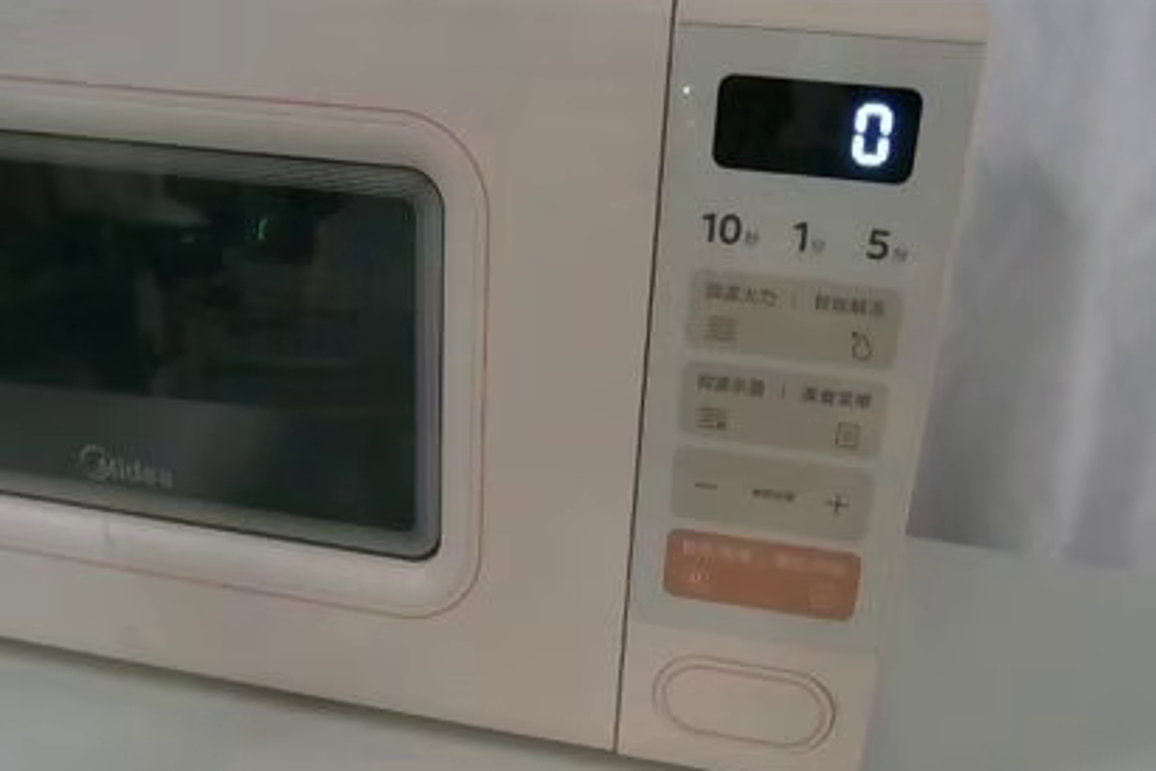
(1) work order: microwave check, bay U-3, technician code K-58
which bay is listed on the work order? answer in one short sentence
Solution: the work order lists bay U-3.
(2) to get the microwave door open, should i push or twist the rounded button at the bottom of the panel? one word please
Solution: push
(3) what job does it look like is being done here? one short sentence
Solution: it looks like someone or something is about to use the microwave, though no action is clearly under way.
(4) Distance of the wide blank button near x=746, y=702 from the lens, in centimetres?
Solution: 35.7 cm.
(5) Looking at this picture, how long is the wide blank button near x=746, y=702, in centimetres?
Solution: 5.9 cm.
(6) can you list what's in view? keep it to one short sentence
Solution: there's a pale microwave with a control panel and lit display, on a white surface with a pale, curtain-like backdrop.
